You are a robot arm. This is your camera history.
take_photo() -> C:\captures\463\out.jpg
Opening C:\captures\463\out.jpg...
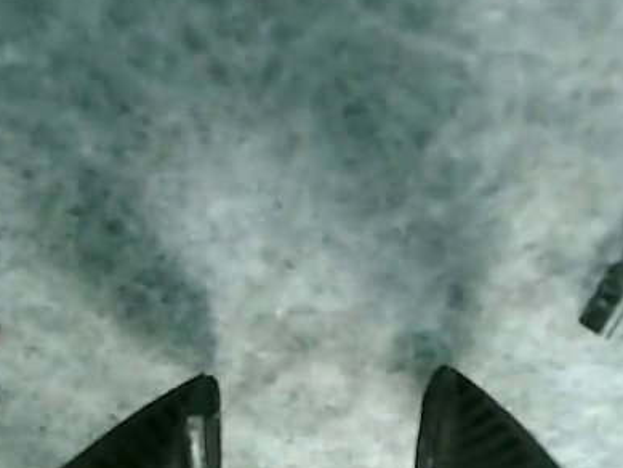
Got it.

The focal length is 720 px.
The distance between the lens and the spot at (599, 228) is 10.8 cm.
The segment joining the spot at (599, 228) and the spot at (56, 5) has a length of 8.2 cm.
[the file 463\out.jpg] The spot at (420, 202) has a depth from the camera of 10.7 cm.
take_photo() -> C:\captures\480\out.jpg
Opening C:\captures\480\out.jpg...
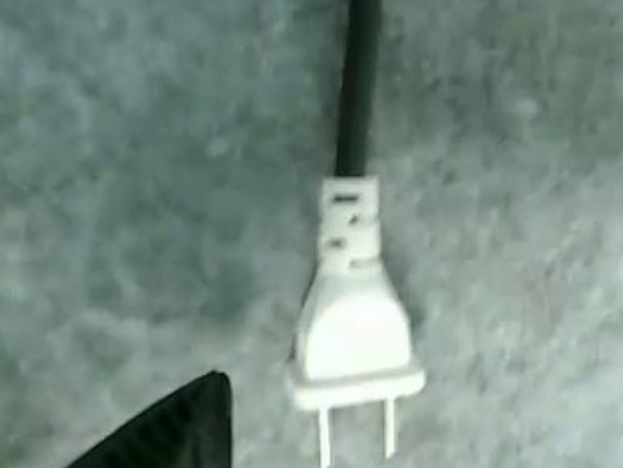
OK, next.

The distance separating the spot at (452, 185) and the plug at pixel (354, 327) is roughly 3.3 cm.
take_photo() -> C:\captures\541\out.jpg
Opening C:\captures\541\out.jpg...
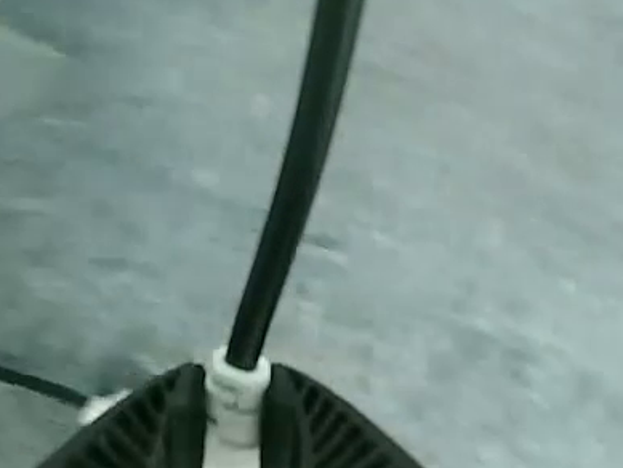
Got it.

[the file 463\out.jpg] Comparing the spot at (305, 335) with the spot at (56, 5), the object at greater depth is the spot at (305, 335).
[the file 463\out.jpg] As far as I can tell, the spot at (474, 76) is 9.8 cm from the camera.
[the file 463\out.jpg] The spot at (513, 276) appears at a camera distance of 11.3 cm.
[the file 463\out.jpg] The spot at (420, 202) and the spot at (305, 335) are 3.0 cm apart.
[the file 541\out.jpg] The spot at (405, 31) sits 28.8 cm from the camera.
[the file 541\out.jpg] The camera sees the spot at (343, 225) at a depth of 28.4 cm.
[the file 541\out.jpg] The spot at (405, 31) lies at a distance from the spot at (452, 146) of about 4.9 cm.
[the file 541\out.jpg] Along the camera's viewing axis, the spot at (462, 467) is 28.1 cm out.
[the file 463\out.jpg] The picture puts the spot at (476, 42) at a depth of 9.6 cm.
